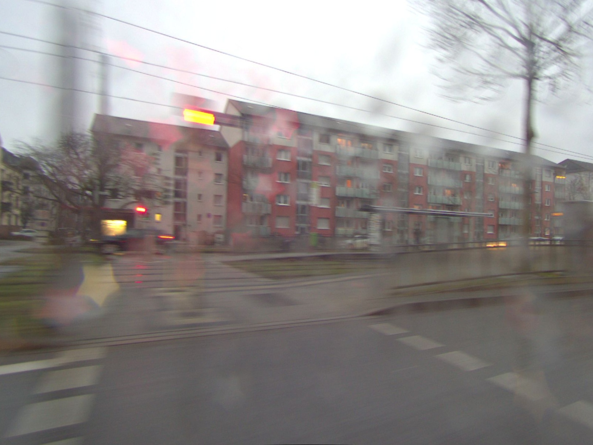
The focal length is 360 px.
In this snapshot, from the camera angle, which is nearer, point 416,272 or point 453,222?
point 416,272

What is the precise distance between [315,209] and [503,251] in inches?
1486

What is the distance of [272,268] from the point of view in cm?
1215

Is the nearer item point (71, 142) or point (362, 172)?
point (71, 142)

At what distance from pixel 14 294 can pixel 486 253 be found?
9.56 meters

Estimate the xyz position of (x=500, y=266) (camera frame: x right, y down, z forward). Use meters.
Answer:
(5.13, 1.05, 9.00)

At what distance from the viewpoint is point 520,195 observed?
10.2 m

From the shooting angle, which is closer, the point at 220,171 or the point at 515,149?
the point at 515,149

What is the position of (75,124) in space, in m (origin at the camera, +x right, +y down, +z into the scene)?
(-3.05, -1.30, 5.17)

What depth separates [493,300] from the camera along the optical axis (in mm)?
7415

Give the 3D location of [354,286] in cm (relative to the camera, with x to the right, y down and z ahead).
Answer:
(130, 137, 810)

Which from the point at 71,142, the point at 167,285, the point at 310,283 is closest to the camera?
the point at 71,142

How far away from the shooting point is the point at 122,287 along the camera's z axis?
787cm

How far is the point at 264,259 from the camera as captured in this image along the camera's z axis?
625 inches

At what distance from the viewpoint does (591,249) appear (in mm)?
10625

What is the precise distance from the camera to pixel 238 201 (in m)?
42.1

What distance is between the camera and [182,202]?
47.1 m

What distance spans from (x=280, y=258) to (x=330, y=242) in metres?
4.78

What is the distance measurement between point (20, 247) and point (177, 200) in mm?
23396

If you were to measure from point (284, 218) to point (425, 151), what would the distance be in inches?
975

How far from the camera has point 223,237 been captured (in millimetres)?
39082

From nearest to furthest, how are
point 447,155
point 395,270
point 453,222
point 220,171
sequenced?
point 395,270 < point 453,222 < point 220,171 < point 447,155

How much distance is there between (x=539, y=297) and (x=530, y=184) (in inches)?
147
